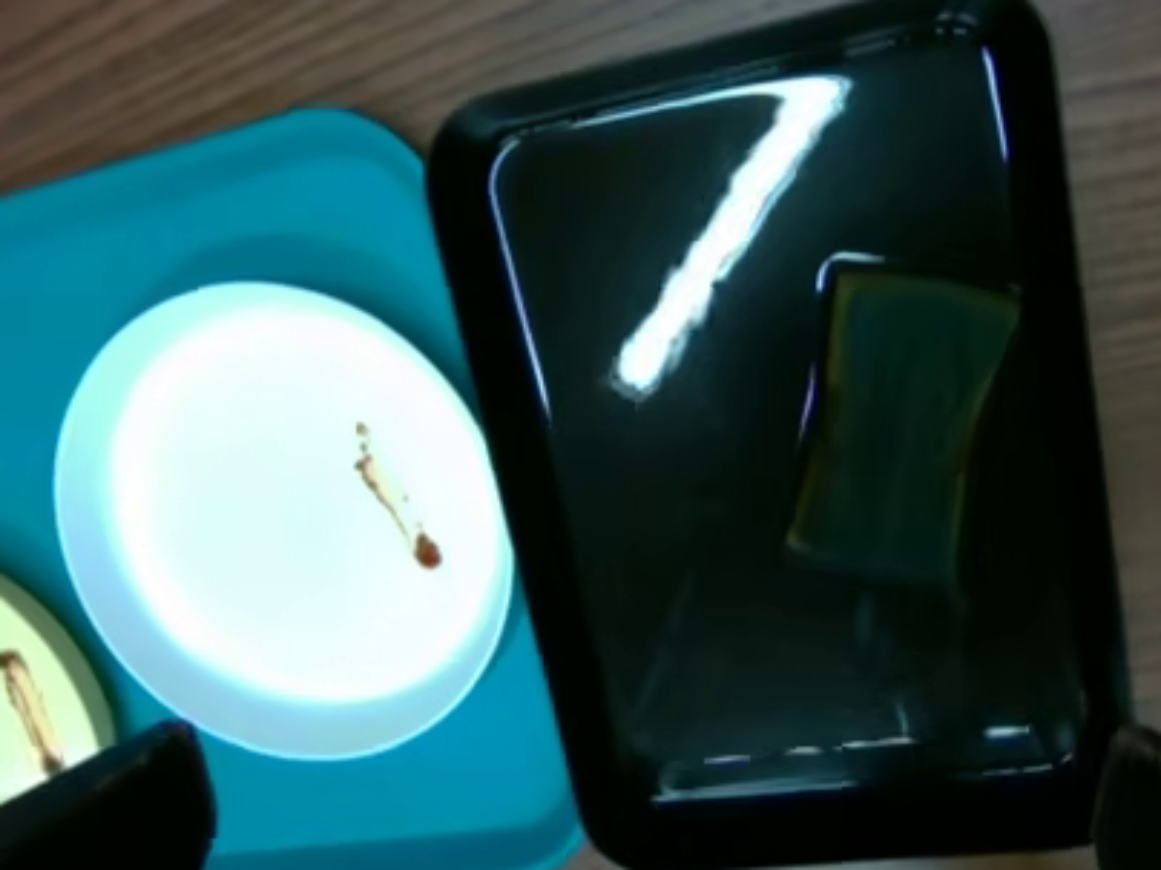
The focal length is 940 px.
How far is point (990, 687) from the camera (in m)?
0.331
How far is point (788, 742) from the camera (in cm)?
35.0
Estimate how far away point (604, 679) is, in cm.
35.7
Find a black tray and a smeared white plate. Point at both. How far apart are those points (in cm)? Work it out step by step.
Black tray: at (757, 231), depth ≈ 31.2 cm
Smeared white plate: at (297, 624), depth ≈ 37.7 cm
Gap across the image ≈ 23.0 cm
Depth gap = 37.7 - 31.2 = 6.5 cm
Straight-line distance = √(gap across the image² + depth gap²) = √(23.0² + 6.5²) = 23.9 cm
